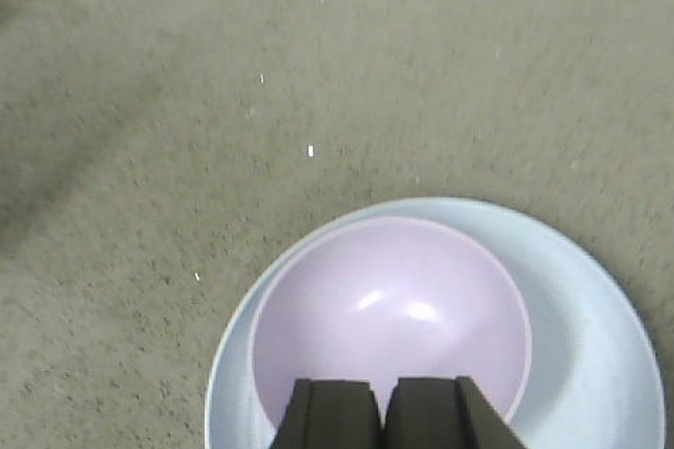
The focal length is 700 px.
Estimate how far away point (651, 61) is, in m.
0.48
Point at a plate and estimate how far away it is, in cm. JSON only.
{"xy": [589, 415], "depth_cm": 35.3}
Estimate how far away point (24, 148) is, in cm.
50.5
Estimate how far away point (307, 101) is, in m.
0.50
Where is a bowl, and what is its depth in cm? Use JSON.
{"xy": [390, 297], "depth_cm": 38.4}
